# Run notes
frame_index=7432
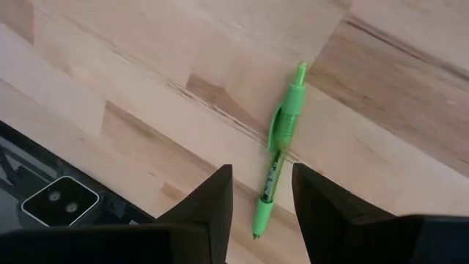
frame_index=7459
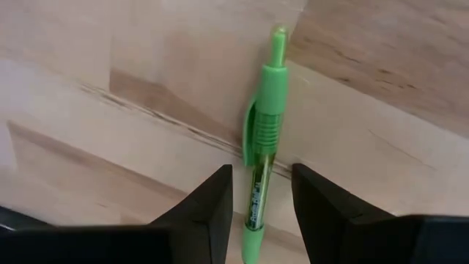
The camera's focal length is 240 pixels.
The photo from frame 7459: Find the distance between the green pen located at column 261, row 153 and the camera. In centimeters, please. approximately 10 cm
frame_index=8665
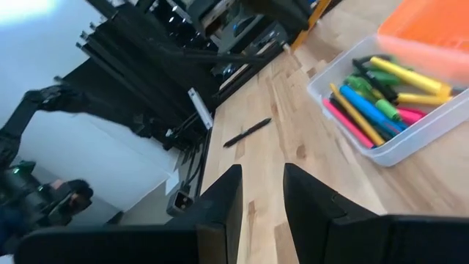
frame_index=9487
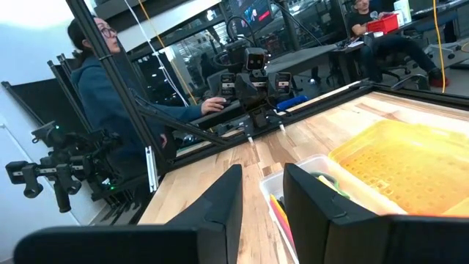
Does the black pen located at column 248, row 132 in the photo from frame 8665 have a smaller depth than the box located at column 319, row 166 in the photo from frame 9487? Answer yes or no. no
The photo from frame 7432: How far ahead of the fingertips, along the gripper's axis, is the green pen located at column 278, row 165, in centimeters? approximately 5 cm
